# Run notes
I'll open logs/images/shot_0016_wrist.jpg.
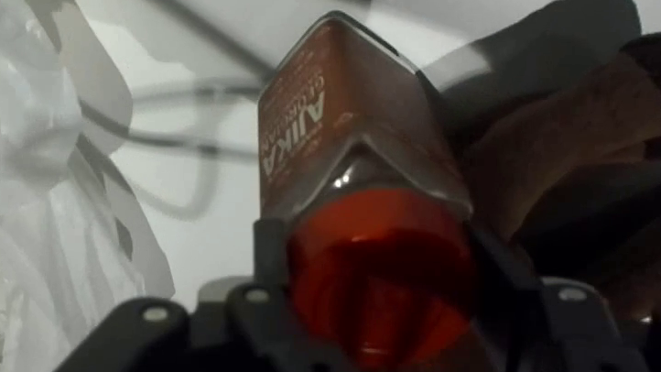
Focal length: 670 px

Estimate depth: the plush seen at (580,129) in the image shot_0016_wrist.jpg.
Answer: 214 mm
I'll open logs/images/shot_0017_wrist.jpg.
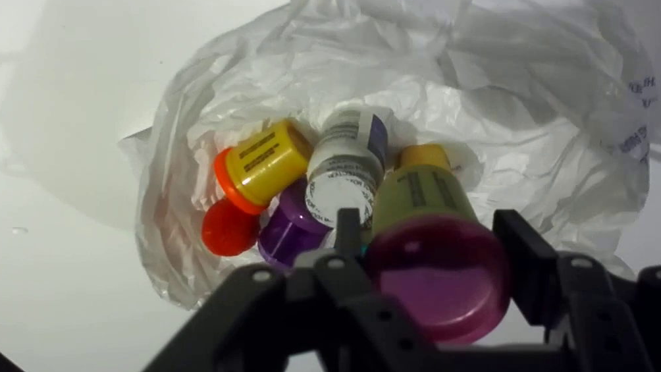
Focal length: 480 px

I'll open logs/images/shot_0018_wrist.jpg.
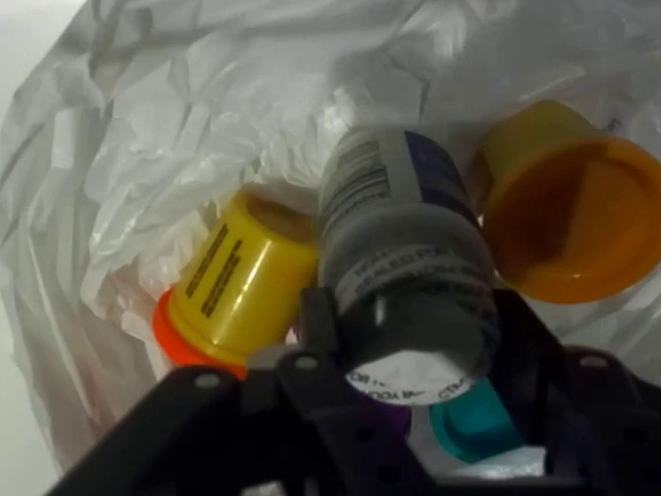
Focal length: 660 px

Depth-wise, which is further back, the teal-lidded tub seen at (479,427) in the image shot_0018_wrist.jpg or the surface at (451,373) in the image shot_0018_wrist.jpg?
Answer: the teal-lidded tub seen at (479,427) in the image shot_0018_wrist.jpg
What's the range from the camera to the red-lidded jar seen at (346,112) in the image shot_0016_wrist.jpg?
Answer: 178 mm
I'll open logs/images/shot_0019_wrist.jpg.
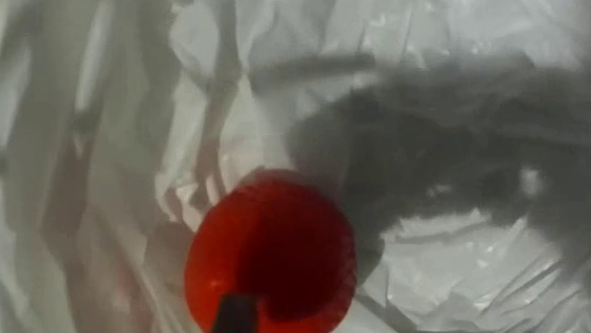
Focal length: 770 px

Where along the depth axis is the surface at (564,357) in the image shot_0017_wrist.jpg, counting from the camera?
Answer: 94 mm
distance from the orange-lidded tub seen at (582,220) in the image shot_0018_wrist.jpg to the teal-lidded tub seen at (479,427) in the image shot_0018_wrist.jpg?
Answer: 82 mm
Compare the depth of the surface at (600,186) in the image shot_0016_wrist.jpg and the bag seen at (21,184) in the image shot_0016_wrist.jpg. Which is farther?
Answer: the surface at (600,186) in the image shot_0016_wrist.jpg
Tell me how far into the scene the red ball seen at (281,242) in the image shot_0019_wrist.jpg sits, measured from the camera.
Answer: 178 mm
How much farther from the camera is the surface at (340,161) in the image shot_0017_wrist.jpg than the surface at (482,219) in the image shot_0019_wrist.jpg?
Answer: 71 mm
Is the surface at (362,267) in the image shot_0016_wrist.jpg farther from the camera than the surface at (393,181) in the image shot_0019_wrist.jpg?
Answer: no
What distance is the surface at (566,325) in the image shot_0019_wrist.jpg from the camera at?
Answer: 206 mm
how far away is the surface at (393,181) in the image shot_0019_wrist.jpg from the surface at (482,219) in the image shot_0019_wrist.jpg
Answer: 26 mm
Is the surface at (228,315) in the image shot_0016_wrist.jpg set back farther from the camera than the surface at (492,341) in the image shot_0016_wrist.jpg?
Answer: no
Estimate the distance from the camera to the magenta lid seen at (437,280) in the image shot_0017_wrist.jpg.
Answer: 147 mm
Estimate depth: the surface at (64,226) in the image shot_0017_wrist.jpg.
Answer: 433 mm
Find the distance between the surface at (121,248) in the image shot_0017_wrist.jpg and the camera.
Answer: 440 mm
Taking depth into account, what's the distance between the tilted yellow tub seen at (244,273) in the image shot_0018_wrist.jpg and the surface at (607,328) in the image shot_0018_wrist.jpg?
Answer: 139 mm
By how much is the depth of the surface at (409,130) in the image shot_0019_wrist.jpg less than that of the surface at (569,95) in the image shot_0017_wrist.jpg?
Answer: 71 mm
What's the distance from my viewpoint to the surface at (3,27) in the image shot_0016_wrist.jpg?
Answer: 199 mm
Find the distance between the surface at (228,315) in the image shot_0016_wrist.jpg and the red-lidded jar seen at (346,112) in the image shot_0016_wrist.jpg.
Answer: 75 mm
